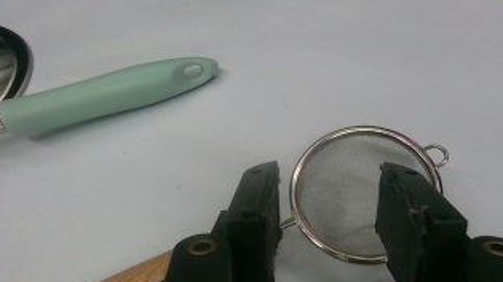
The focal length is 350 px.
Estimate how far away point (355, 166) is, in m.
0.200
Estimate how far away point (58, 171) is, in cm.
20.5
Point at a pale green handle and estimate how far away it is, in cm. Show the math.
Pixel: (134, 86)
Endpoints: (4, 122), (216, 65)
Span in pixels = √((216 - 4)² + (122 - 65)²) = 220 px
Physical span ≈ 13.0 cm
Distance from the camera = focal length · physical span / span in pixels = 350 · 13.0 / 220 = 20.7 cm
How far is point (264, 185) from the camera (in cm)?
9.4
